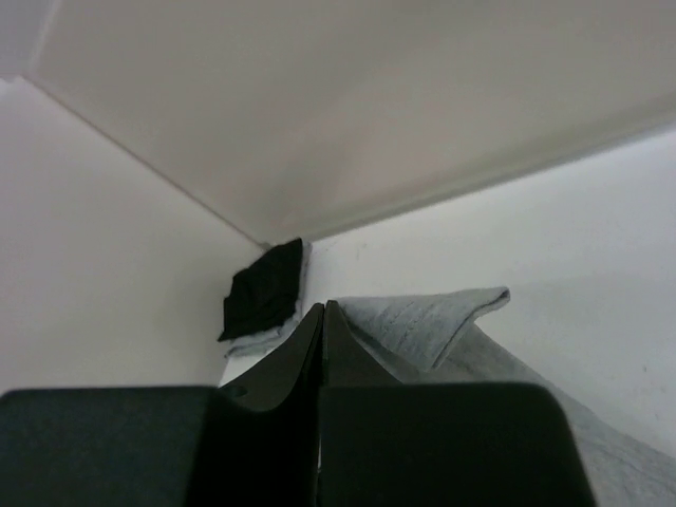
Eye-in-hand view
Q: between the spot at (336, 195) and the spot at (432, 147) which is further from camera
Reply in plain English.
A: From the camera's viewpoint, the farther of the spot at (336, 195) and the spot at (432, 147) is the spot at (336, 195).
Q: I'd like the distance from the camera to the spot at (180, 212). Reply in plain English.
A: The range from the camera to the spot at (180, 212) is 88.8 centimeters.
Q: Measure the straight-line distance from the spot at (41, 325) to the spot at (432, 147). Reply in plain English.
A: The real-world distance between the spot at (41, 325) and the spot at (432, 147) is approximately 67.9 centimeters.
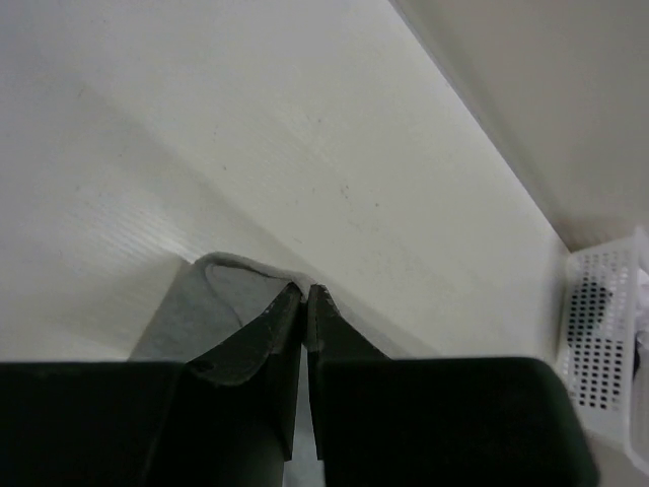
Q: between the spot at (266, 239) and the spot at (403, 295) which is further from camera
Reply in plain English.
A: From the camera's viewpoint, the farther of the spot at (266, 239) and the spot at (403, 295) is the spot at (403, 295).
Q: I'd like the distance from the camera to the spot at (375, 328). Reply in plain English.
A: The range from the camera to the spot at (375, 328) is 35.2 centimeters.
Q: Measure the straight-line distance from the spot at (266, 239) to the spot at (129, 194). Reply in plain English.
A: The real-world distance between the spot at (266, 239) and the spot at (129, 194) is approximately 9.4 centimeters.
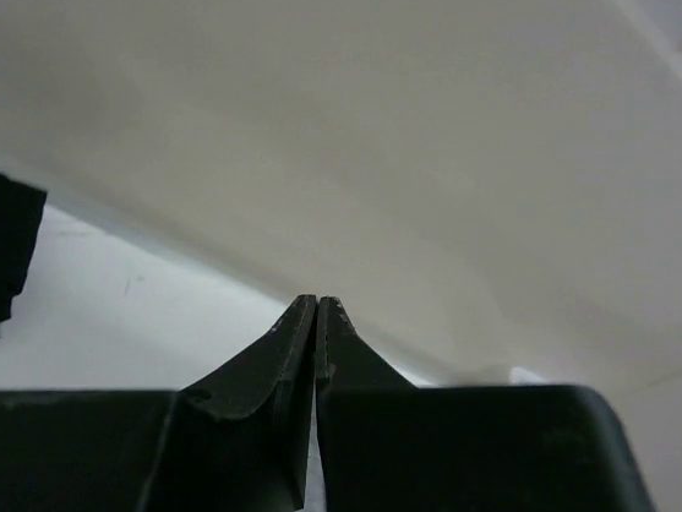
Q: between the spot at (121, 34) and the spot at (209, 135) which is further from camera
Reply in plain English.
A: From the camera's viewpoint, the farther of the spot at (121, 34) and the spot at (209, 135) is the spot at (209, 135).
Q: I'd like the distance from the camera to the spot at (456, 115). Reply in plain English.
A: The range from the camera to the spot at (456, 115) is 49.6 centimeters.
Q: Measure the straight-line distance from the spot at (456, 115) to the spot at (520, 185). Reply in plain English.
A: The real-world distance between the spot at (456, 115) and the spot at (520, 185) is approximately 12.5 centimeters.
